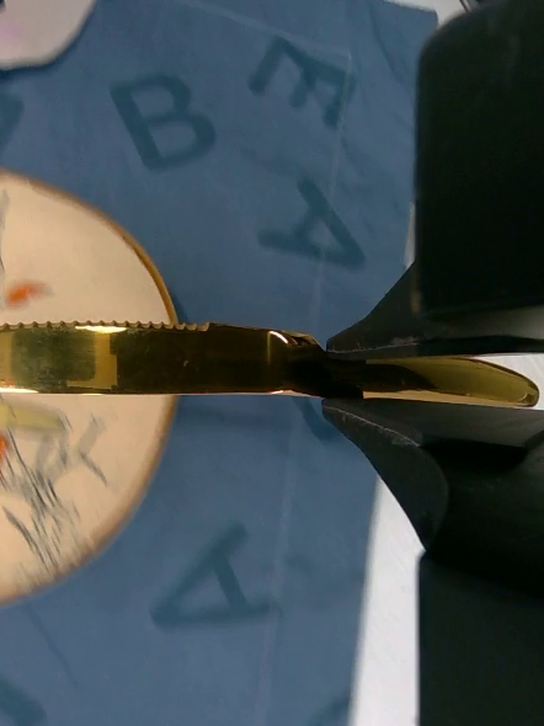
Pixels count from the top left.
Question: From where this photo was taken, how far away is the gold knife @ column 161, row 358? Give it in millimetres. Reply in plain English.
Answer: From the lens, the gold knife @ column 161, row 358 is about 125 millimeters away.

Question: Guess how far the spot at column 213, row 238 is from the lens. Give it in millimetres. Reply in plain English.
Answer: From the viewpoint of this photo, the spot at column 213, row 238 is 265 millimeters away.

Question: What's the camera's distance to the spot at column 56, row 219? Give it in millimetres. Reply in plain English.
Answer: Looking through the camera, the spot at column 56, row 219 is about 240 millimeters away.

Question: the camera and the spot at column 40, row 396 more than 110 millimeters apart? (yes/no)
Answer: yes

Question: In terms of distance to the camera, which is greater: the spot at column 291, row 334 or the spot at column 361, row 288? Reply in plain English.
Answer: Between the spot at column 291, row 334 and the spot at column 361, row 288, the greater distance from the camera belongs to the spot at column 361, row 288.

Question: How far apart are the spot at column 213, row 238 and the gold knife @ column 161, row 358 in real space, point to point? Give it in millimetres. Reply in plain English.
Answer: The segment joining the spot at column 213, row 238 and the gold knife @ column 161, row 358 has a length of 156 millimeters.

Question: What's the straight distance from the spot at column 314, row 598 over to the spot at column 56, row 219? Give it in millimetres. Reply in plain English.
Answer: A straight line from the spot at column 314, row 598 to the spot at column 56, row 219 would be 232 millimeters long.

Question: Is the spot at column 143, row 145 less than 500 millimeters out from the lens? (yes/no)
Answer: yes

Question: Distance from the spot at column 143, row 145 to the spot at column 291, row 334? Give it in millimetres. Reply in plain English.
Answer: The spot at column 143, row 145 lies at a distance from the spot at column 291, row 334 of about 186 millimeters.

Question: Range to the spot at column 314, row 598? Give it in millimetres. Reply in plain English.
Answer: The spot at column 314, row 598 lies at roughly 247 millimeters from the camera.

